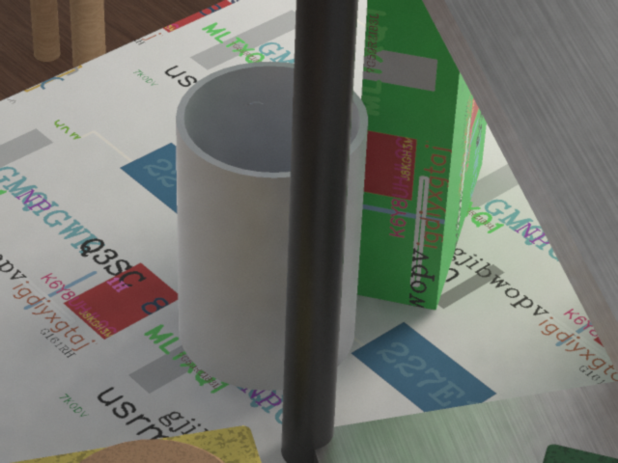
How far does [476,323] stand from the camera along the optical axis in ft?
2.721

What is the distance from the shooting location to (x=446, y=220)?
80.8cm

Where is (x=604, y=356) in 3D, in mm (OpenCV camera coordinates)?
(120, 51, 817)

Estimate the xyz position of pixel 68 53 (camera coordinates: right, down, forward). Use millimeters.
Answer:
(-258, -190, 2154)

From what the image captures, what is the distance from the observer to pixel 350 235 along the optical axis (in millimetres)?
767

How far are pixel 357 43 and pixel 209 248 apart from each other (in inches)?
9.81

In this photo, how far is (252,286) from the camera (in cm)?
76.1

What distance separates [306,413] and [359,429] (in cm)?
3.1

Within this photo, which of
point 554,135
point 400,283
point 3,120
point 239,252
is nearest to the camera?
point 554,135

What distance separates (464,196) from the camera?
0.861 metres

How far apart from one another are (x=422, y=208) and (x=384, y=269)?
0.038 meters

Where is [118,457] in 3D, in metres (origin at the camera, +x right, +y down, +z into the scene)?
(-0.059, 0.070, 0.622)

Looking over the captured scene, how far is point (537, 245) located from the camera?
2.849 ft

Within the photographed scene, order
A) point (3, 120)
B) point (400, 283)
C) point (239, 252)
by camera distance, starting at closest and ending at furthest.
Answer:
point (239, 252), point (400, 283), point (3, 120)

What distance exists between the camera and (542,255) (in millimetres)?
864

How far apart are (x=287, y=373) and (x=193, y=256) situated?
6.4 centimetres

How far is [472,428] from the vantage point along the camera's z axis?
768 millimetres

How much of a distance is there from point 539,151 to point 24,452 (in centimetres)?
35.5

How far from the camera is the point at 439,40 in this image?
74.8cm

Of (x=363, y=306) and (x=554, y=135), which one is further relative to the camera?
(x=363, y=306)

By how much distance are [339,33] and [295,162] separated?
0.057 metres

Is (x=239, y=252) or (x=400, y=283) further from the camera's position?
(x=400, y=283)

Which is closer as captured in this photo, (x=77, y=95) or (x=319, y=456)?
(x=319, y=456)
